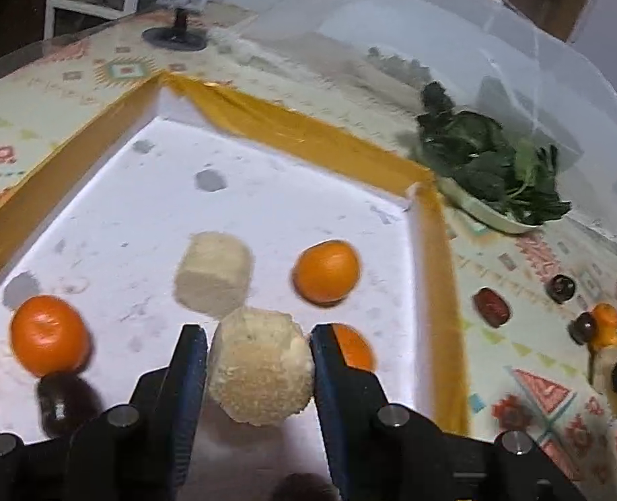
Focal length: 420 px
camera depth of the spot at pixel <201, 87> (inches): 11.3
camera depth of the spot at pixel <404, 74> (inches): 21.5
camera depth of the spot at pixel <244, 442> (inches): 6.4
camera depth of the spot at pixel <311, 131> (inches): 12.0
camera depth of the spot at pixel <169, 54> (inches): 15.7
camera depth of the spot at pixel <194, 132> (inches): 11.9
